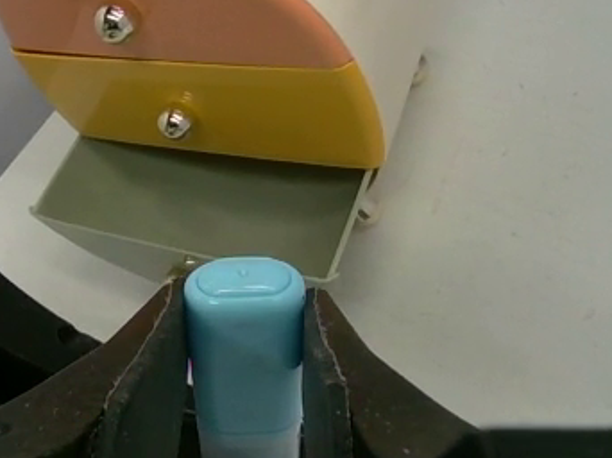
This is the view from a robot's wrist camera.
- distance camera to the spot at pixel 335,442: 7.5 cm
- the spot at pixel 425,142 distance from viewpoint: 50.8 cm
- the spot at pixel 102,360 depth value: 10.1 cm
- deeper of the spot at pixel 271,362 and the spot at pixel 425,346: the spot at pixel 425,346
- viewer distance to the spot at pixel 289,90: 35.1 cm
